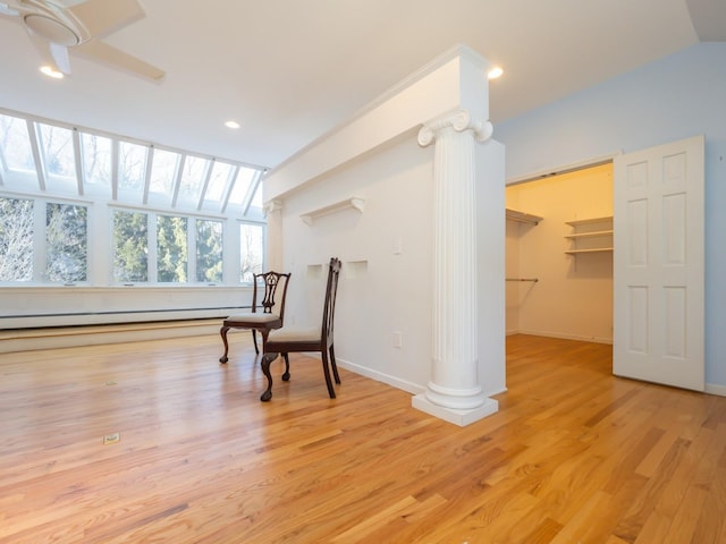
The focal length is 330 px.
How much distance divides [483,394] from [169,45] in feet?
12.4

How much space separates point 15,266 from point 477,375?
6.70 metres

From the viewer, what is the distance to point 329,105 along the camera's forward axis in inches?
147

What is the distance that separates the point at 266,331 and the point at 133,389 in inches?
44.7

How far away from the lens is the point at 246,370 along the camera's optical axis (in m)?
3.32

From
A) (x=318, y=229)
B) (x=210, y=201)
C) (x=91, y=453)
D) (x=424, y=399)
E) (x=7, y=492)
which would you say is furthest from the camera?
(x=210, y=201)

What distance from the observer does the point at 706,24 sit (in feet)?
7.98

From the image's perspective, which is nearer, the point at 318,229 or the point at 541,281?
the point at 318,229

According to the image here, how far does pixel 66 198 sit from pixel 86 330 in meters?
2.27

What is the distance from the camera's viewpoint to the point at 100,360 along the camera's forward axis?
3711 mm

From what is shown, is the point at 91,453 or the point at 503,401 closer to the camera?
the point at 91,453

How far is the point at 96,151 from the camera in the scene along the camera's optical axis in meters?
5.34

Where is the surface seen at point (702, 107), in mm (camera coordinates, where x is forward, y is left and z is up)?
(2686, -2760, 1341)

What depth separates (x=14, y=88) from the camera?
3582 millimetres

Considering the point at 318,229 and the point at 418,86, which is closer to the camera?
the point at 418,86

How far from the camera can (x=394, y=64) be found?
2988 mm

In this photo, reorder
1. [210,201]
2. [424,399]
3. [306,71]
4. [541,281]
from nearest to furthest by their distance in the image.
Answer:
[424,399] → [306,71] → [541,281] → [210,201]

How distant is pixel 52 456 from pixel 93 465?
288 millimetres

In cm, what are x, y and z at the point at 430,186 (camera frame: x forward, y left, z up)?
(242, -49, 63)

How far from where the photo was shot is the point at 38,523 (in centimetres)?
120

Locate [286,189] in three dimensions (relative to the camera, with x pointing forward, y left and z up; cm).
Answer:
(426, 99, 106)

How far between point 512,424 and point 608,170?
14.5 feet

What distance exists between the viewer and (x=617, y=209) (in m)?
3.07
